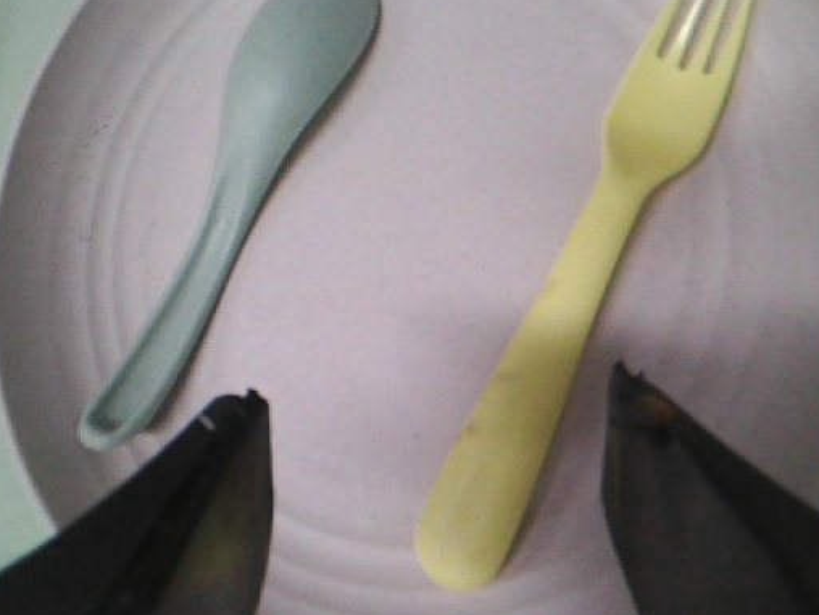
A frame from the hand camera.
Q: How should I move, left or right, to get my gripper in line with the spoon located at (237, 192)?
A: left
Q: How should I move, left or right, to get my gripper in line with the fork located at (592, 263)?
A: right
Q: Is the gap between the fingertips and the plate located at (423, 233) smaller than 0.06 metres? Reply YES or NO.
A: NO
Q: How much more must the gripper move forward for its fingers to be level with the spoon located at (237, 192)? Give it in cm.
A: 11
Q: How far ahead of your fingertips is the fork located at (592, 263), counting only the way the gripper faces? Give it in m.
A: 0.08
